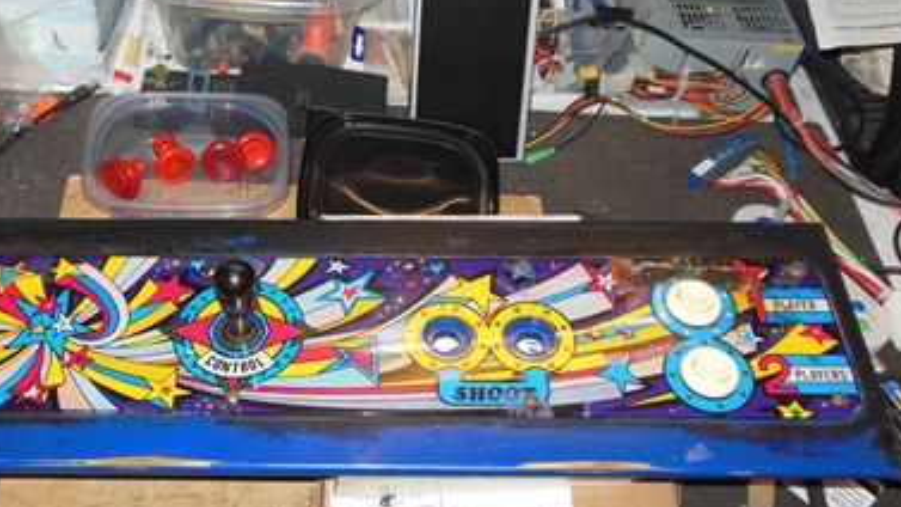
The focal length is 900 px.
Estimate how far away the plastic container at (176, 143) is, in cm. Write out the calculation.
Edges: (82, 153), (290, 157)
Physical span ≈ 18.6 cm
Apparent span = √((290 − 82)² + (157 − 153)²) = 208 px
Distance = focal length × physical span ÷ apparent span = 900 × 18.6 ÷ 208 = 80.5 cm
